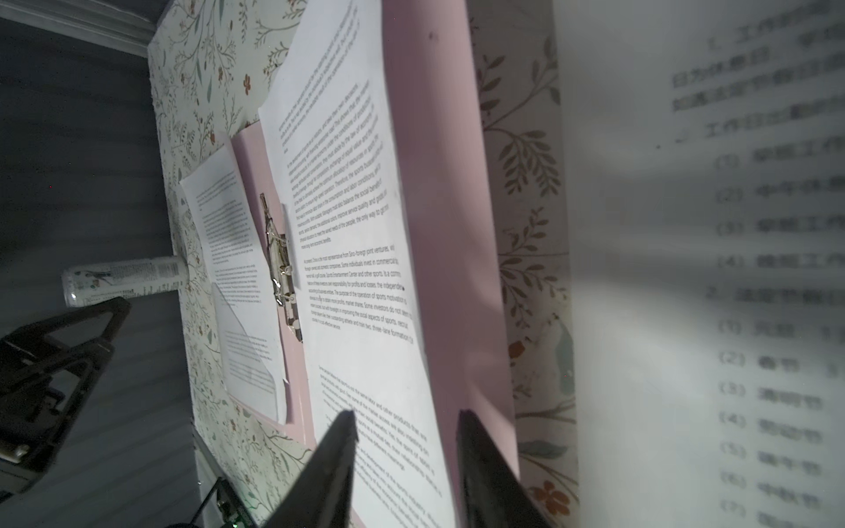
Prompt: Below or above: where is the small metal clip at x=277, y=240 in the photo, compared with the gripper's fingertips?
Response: In the photo, the small metal clip at x=277, y=240 is above the gripper's fingertips.

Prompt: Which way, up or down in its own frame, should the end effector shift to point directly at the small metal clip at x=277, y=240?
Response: In the gripper's frame, the vertical direction toward the small metal clip at x=277, y=240 is down.

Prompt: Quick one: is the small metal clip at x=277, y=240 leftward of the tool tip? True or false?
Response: true

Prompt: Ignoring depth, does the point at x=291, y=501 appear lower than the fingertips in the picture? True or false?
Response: True.

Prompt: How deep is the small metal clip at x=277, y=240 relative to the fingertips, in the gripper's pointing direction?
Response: Ignoring sideways offset, the small metal clip at x=277, y=240 is ahead of the fingertips along the gripper's pointing direction by 19.7 centimetres.

